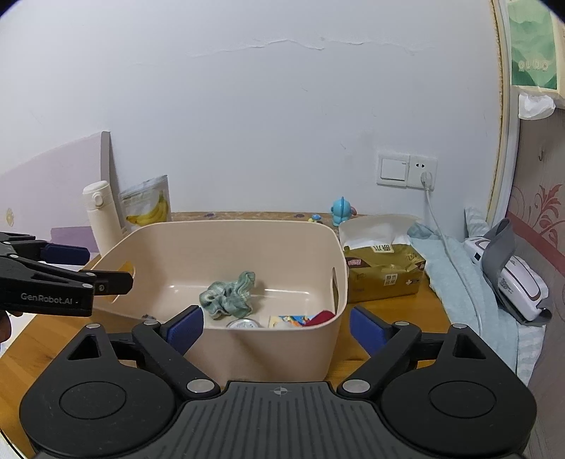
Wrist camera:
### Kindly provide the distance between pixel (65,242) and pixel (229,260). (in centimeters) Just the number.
78.4

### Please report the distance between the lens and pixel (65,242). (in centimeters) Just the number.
73.4

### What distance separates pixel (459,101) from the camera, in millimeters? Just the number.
505

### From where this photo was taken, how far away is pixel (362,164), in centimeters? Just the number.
63.7

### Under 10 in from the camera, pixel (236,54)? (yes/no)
No.

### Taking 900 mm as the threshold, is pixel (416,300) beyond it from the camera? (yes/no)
No.

